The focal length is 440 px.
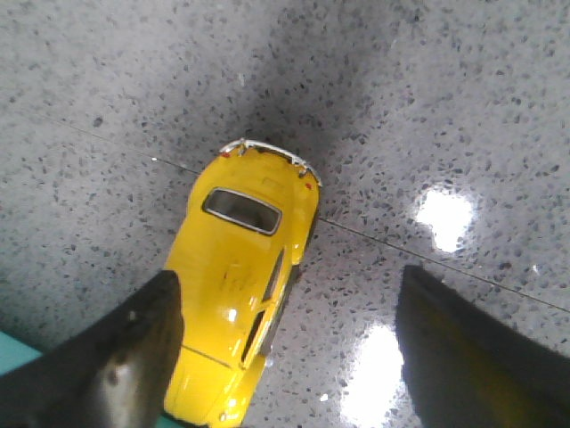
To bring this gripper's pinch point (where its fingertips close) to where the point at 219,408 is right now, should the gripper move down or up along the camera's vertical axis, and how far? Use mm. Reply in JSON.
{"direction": "down", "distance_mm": 38}

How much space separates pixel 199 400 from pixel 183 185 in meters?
0.078

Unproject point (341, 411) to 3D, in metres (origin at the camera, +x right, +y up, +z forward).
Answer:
(0.021, -0.082, 0.169)

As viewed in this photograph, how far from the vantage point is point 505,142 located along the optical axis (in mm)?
156

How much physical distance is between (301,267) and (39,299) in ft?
0.367

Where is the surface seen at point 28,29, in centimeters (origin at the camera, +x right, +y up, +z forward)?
(-10.6, 6.9, 18.3)

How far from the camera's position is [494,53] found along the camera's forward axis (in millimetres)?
156

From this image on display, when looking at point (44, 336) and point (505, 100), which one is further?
point (44, 336)

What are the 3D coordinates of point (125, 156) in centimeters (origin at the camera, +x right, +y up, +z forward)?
(-6.5, 1.6, 17.8)

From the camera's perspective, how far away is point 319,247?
0.168 metres

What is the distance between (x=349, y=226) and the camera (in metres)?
0.166

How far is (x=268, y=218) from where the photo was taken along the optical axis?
14.2 cm

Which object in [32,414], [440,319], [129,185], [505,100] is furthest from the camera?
[129,185]

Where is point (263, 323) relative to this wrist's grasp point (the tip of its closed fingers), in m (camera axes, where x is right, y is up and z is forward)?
(-0.007, -0.009, 0.031)

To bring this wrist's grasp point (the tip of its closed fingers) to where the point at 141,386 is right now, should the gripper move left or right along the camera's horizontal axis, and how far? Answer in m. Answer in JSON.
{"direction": "left", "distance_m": 0.024}

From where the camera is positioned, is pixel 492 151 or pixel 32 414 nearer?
pixel 32 414

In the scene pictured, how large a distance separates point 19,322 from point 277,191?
0.130 meters

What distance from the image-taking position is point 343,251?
0.166 metres

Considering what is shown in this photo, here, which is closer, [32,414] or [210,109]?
[32,414]

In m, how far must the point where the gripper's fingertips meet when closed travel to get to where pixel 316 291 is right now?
0.054

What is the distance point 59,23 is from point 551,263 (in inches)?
8.24

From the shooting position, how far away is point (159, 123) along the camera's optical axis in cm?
17.5

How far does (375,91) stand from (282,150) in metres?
0.041

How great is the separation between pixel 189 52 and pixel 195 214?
0.069m

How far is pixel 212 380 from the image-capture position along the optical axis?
0.465ft

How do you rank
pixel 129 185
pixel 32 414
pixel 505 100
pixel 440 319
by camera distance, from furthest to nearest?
pixel 129 185 > pixel 505 100 > pixel 440 319 > pixel 32 414

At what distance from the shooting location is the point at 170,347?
3.77 inches
